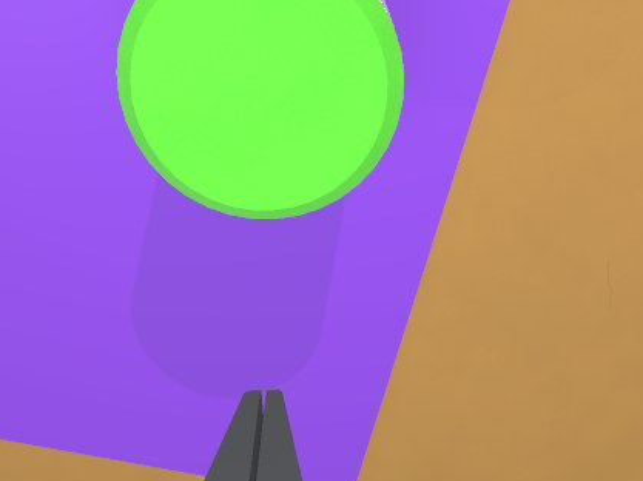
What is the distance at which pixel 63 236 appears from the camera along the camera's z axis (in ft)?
1.082

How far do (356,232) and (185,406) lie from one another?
11.9 cm

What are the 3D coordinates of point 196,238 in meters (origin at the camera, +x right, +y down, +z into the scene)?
(-0.052, -0.001, 0.329)

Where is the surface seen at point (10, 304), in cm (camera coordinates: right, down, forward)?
(-13.7, 2.8, 34.4)

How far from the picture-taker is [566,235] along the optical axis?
328 mm

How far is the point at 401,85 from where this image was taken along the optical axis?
0.595 feet

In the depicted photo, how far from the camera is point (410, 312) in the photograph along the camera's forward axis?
34.4 cm

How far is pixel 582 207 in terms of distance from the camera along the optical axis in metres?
0.322

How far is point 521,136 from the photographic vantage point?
31.0cm

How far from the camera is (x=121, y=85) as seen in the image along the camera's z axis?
0.182 meters

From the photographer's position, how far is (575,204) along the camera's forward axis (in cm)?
32.2

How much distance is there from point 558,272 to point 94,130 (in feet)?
0.655
